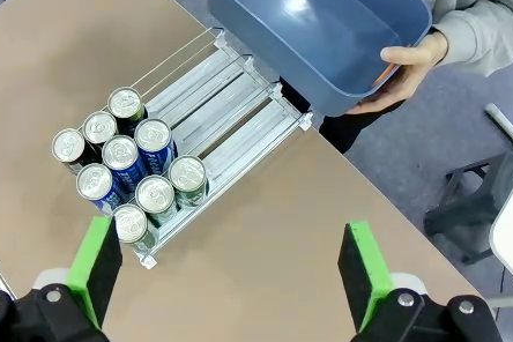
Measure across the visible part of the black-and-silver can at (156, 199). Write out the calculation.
Physical size ~ 5.0 cm
Opposite edges: (144, 210), (172, 186)
Size in pixels = sqrt((172 - 144)**2 + (210 - 186)**2) = 37 px
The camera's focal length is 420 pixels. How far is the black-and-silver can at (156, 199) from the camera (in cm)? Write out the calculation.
Depth = focal length * physical size / size in pixels = 420 * 5.0 / 37 = 56.8 cm
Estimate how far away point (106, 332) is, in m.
0.589
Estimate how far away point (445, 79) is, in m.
1.850
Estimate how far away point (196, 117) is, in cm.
73.7
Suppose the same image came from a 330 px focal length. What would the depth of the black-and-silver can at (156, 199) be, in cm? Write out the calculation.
Depth = focal length * physical size / size in pixels = 330 * 5.0 / 37 = 44.6 cm
